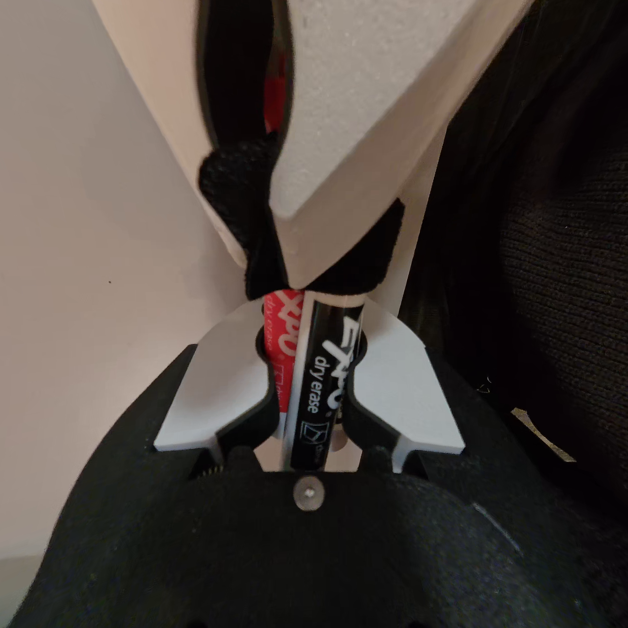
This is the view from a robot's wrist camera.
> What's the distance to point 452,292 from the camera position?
Depth: 0.271 m.
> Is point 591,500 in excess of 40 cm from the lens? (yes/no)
No
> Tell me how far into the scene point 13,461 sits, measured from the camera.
It's 0.156 m away.
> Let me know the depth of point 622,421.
Point 622,421 sits about 0.155 m away.
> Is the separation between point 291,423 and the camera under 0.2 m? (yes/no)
Yes
